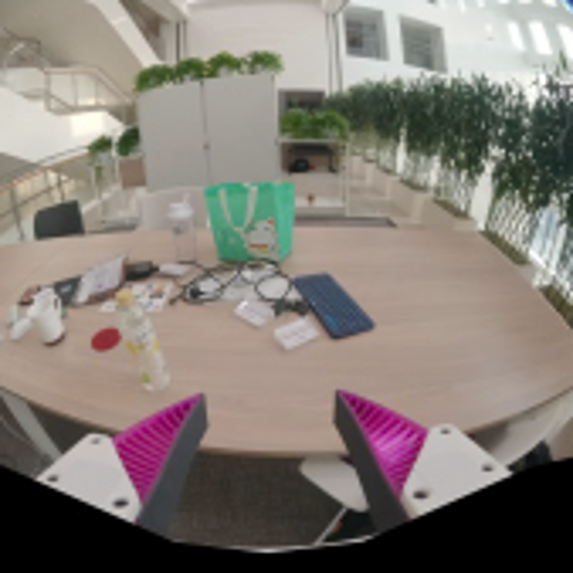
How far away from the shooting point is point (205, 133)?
9.343 feet

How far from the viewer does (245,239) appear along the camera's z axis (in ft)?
3.068

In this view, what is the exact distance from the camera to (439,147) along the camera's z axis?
110.30 inches

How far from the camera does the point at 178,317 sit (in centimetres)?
74.2

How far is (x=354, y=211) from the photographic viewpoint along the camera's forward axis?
12.238ft

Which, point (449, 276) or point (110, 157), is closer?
point (449, 276)

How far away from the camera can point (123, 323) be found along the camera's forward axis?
1.455 feet

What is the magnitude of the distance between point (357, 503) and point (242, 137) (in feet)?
10.663

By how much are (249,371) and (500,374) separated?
582mm

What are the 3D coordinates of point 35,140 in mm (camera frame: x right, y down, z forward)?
(-3839, -2274, 2837)

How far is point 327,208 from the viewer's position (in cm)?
350.8

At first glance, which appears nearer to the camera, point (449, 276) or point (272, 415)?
point (272, 415)

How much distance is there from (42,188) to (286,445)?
553.9cm

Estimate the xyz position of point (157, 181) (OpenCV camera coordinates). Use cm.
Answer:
(-149.9, -123.9, 309.9)

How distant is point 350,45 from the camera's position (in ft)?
18.179

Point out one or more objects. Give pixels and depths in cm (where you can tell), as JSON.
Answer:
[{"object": "small clear bottle", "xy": [150, 350]}, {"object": "large oval wooden table", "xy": [398, 340], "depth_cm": 65.9}, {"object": "dark chair", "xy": [59, 218], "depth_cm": 156.6}, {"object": "dark blue notebook", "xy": [333, 306], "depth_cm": 76.4}, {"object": "white chair", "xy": [333, 483], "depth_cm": 42.4}, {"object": "green bag", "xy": [252, 222], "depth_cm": 90.5}]

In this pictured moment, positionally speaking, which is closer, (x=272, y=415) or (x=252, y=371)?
(x=272, y=415)

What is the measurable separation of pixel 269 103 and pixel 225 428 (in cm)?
313.1
